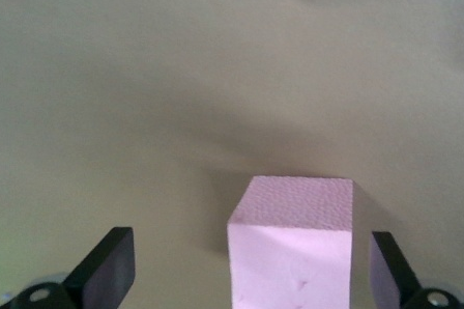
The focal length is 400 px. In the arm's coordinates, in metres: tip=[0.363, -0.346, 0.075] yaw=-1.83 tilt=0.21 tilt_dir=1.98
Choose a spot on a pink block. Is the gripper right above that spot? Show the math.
Pink block: at (291, 222)
Spot straight below the gripper: (268, 211)
Gap right in the image ~ 0.012 m
Gap up in the image ~ -0.003 m
Image right, in the arm's axes = (cos(yaw), sin(yaw)) = (cos(-1.83), sin(-1.83)) = (-0.256, -0.967)
Image up, in the arm's axes = (-sin(yaw), cos(yaw)) = (0.967, -0.256)
Move = gap right * image right + gap up * image up = 0.012 * (-0.256, -0.967) + (-0.003) * (0.967, -0.256) = (-0.006, -0.011) m
Target = tip + move = (0.363, -0.346) + (-0.006, -0.011) = (0.357, -0.357) m
Length of the move = sqrt((-0.006)**2 + (-0.011)**2) = 0.013 m
Lined up (within 0.02 m)? 0.013 < 0.02, so yes
